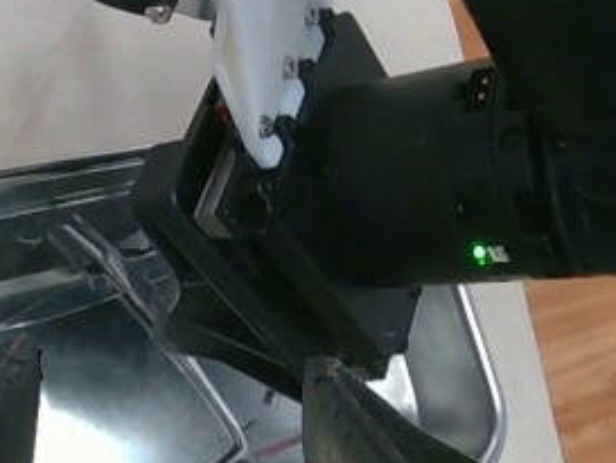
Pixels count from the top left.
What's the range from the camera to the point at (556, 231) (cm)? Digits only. 20.5
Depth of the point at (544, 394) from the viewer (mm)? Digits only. 462
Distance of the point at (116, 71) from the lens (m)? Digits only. 0.361
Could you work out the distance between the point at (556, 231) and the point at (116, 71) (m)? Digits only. 0.216
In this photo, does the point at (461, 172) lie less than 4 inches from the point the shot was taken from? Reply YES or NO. NO
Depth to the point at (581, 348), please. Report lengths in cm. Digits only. 48.8
